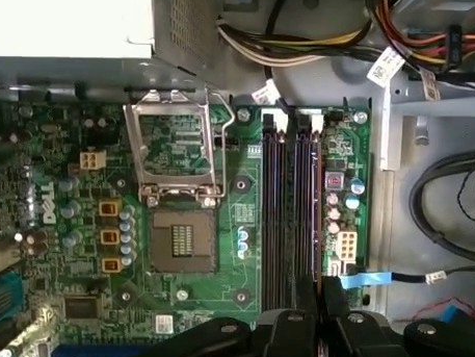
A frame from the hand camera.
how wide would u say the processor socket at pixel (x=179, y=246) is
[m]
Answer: 0.041
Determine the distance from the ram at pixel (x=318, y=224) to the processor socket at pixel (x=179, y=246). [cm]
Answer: 9.1
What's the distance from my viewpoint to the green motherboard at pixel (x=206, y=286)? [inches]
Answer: 10.6
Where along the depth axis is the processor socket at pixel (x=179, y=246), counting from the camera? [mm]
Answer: 264
